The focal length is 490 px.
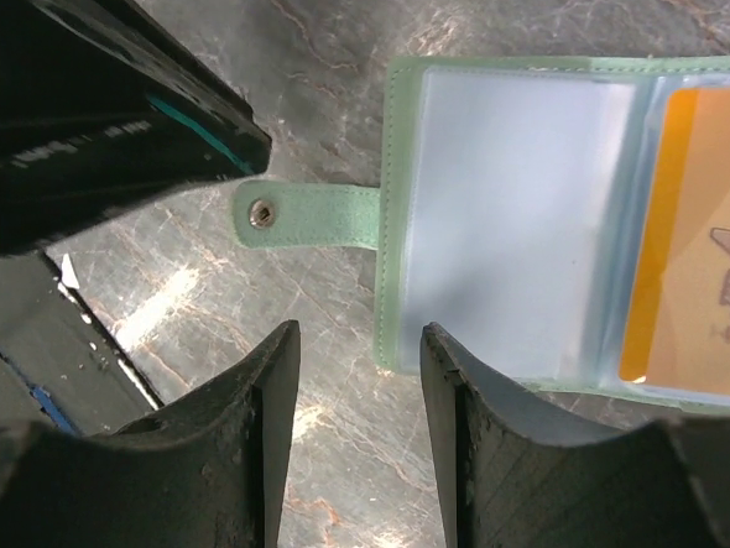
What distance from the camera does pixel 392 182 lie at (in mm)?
161

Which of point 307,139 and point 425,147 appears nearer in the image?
point 425,147

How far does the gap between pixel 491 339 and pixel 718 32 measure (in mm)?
105

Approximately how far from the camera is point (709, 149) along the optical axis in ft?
0.411

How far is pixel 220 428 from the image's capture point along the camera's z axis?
0.072 m

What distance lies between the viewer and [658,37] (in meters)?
0.132

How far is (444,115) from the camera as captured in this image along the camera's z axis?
0.144 metres

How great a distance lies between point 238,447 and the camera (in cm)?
7.3

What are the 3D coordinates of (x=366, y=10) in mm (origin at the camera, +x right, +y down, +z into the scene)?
(1, -84, 154)

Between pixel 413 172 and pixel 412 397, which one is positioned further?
pixel 412 397

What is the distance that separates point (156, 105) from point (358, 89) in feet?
0.232

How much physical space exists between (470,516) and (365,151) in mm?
120

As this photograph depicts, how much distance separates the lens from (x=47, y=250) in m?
0.225

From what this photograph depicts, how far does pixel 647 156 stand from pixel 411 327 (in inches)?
3.46

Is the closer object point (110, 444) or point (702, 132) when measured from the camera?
point (110, 444)

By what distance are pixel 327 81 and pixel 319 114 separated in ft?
0.037

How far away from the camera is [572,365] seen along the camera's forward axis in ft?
0.498

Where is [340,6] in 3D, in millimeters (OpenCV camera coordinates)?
(-8, -86, 156)

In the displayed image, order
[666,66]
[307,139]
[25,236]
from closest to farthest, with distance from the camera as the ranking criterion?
1. [25,236]
2. [666,66]
3. [307,139]

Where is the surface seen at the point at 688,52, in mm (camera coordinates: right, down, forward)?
(88, -60, 131)

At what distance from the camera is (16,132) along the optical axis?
0.101 metres

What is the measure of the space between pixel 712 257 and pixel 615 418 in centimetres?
6.3

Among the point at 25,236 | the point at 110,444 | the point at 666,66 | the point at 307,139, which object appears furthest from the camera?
the point at 307,139
